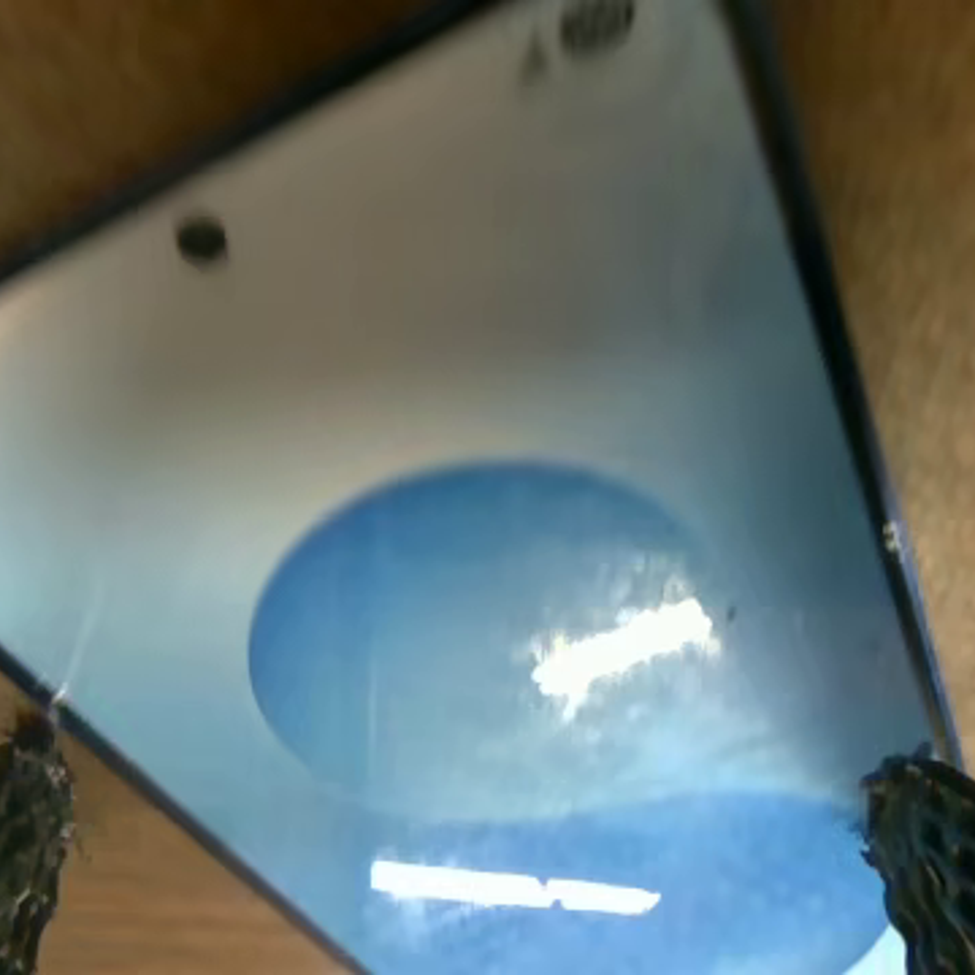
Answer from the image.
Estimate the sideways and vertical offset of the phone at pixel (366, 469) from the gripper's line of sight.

0.4 inches left; 1.5 inches up

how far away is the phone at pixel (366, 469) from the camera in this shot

~3.1 inches

